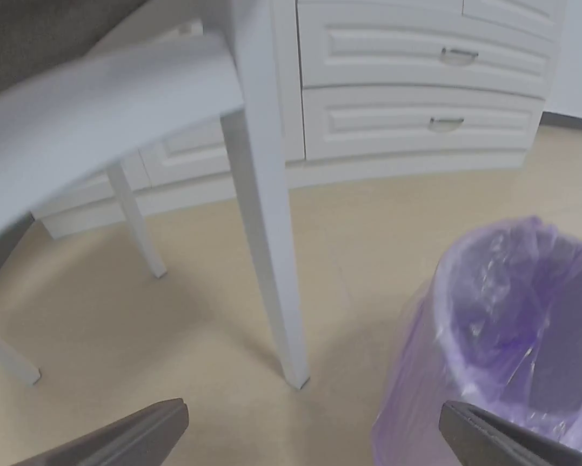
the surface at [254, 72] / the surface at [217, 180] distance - 62.1 cm
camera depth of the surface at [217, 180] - 72.7 cm
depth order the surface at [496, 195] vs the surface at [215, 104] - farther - the surface at [496, 195]
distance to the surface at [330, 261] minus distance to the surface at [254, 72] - 41.0 cm
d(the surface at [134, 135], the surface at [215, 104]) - 4.1 cm
